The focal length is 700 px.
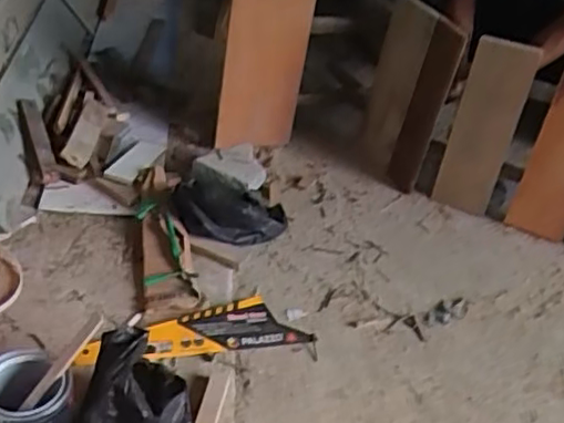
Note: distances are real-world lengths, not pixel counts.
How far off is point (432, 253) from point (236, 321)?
1.466ft

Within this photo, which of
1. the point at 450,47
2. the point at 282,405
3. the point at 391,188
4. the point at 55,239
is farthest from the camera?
the point at 391,188

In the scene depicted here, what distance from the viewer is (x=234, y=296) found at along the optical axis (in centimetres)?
116.9

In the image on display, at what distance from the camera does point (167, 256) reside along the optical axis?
118.4 cm

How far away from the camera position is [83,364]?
102.8 cm

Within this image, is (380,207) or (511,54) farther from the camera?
(380,207)

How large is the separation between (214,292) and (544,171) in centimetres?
69.2

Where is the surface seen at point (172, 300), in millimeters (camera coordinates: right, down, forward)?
(-176, 143, 1111)

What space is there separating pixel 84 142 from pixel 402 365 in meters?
0.719

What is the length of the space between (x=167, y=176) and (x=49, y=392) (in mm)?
610

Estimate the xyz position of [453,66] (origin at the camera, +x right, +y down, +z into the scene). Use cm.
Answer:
(33.8, -28.5, 139.3)

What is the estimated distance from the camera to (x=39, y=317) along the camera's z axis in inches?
41.86

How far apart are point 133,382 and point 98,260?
38.2 cm

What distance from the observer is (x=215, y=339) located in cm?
107.3

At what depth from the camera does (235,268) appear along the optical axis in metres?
1.212

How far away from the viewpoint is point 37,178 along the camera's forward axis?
131.1 cm

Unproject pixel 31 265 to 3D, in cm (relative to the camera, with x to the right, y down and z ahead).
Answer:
(-41.9, 9.0, 114.9)

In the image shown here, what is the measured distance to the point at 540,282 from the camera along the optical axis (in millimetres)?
1307

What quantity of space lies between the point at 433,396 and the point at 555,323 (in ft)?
1.011

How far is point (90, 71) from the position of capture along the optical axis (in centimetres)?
162.2

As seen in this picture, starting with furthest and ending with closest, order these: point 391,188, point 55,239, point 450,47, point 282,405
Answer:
point 391,188 → point 450,47 → point 55,239 → point 282,405

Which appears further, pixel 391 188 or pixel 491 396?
pixel 391 188
